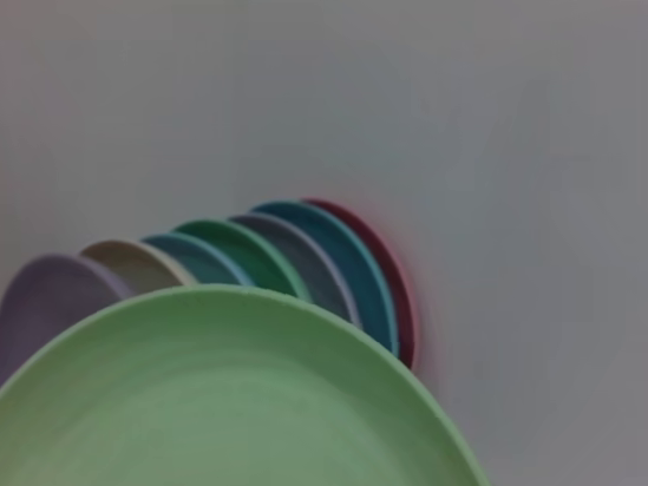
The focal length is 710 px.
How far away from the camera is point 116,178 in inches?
27.22

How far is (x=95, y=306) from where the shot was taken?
1.334 feet

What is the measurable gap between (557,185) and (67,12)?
1.610 feet

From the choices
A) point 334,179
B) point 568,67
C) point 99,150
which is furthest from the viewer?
point 99,150

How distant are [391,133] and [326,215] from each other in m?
0.074

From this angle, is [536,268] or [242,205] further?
[242,205]

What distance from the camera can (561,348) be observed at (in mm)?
449

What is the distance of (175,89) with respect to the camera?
2.023 ft

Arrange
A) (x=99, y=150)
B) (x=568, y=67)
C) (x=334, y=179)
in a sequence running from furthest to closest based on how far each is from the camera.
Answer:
(x=99, y=150) > (x=334, y=179) > (x=568, y=67)

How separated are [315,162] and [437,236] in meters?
0.114

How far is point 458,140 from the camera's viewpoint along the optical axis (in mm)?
464

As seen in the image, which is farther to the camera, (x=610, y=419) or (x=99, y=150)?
(x=99, y=150)

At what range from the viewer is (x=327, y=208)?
0.539 metres

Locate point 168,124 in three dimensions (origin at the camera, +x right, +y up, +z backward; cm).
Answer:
(-13.7, 10.4, -63.2)

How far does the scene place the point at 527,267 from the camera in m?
0.453

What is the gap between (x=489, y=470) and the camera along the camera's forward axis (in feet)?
1.646

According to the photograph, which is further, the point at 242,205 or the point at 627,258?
the point at 242,205

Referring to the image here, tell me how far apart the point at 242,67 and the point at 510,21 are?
0.222 m

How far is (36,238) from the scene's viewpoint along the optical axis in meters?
0.800

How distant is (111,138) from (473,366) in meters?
0.403

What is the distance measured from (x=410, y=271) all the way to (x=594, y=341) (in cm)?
13.3

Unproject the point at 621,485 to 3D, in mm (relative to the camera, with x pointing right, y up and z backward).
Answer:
(184, -150, -443)

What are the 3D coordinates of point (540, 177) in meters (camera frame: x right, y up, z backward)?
(0.132, 0.040, -0.436)
